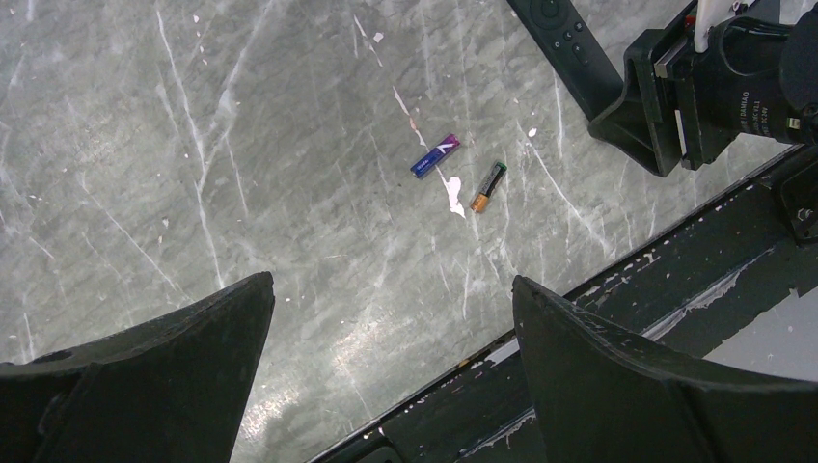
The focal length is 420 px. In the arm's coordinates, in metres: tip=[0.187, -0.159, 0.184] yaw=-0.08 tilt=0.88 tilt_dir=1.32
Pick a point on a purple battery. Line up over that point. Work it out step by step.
Purple battery: at (449, 144)
Spot straight below the gripper: (355, 251)
Gap right in the picture ≈ 0.070 m
Gap up in the picture ≈ 0.083 m
Picture right, in the arm's axes = (cos(yaw), sin(yaw)) = (cos(-0.08), sin(-0.08)) = (0.997, -0.080)
Picture up, in the arm's axes = (-sin(yaw), cos(yaw)) = (0.080, 0.997)
Move = gap right · picture right + gap up · picture up = 0.070 · (0.997, -0.080) + 0.083 · (0.080, 0.997) = (0.076, 0.077) m
New position = tip + move = (0.187, -0.159) + (0.076, 0.077) = (0.263, -0.082) m
Distance to move = √(0.076² + 0.077²) = 0.108 m
Lined up to begin with (within 0.02 m)? 0.108 ≥ 0.02, so no
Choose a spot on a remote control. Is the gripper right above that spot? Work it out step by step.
Remote control: at (555, 24)
Spot straight below the gripper: (355, 251)
Gap right in the picture ≈ 0.153 m
Gap up in the picture ≈ 0.180 m
Picture right, in the arm's axes = (cos(yaw), sin(yaw)) = (cos(-0.08), sin(-0.08)) = (0.997, -0.080)
Picture up, in the arm's axes = (-sin(yaw), cos(yaw)) = (0.080, 0.997)
Move = gap right · picture right + gap up · picture up = 0.153 · (0.997, -0.080) + 0.180 · (0.080, 0.997) = (0.167, 0.167) m
New position = tip + move = (0.187, -0.159) + (0.167, 0.167) = (0.354, 0.008) m
Distance to move = √(0.167² + 0.167²) = 0.236 m
Lined up (within 0.02 m)? 0.236 ≥ 0.02, so no
